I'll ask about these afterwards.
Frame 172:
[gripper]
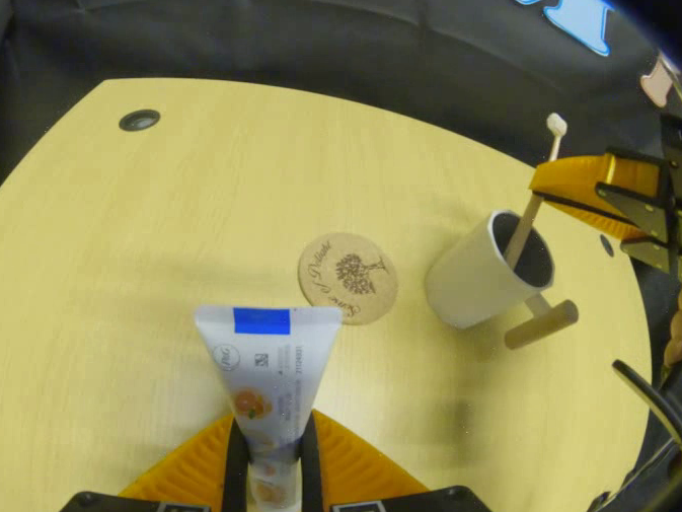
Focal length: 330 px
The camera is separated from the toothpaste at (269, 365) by 8 centimetres.
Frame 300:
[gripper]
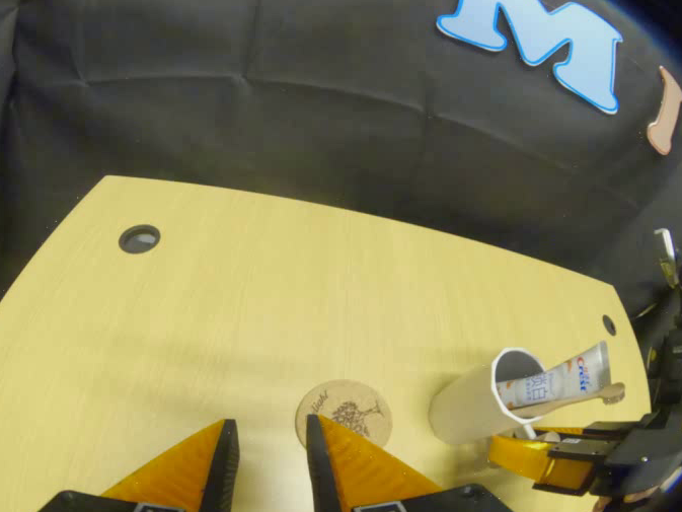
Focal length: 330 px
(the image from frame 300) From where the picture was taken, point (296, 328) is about 30 centimetres away.
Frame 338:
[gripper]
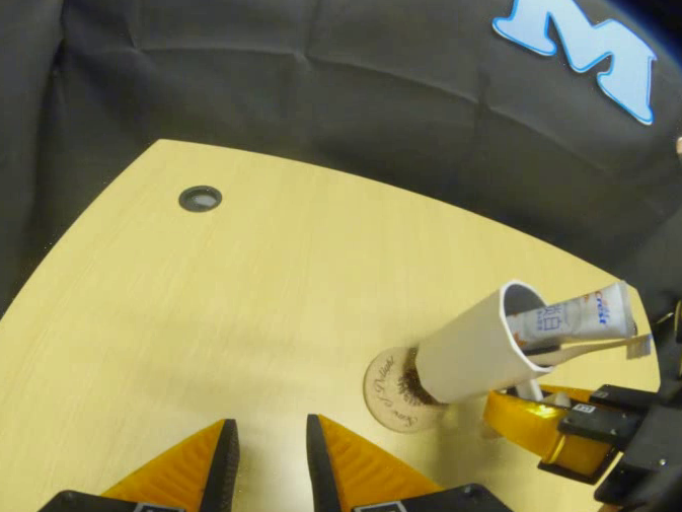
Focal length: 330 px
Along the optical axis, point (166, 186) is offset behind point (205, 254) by 5 centimetres.
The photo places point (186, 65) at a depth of 47 centimetres.
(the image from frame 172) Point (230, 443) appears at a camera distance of 9 centimetres.
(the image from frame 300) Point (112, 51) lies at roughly 36 centimetres from the camera.
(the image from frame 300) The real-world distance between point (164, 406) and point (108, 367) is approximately 6 centimetres.
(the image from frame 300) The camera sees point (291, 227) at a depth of 40 centimetres.
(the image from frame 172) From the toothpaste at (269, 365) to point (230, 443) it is 5 centimetres.
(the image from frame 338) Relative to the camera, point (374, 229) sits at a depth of 40 centimetres.
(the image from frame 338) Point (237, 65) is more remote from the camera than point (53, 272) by 25 centimetres.
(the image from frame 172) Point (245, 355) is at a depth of 8 centimetres.
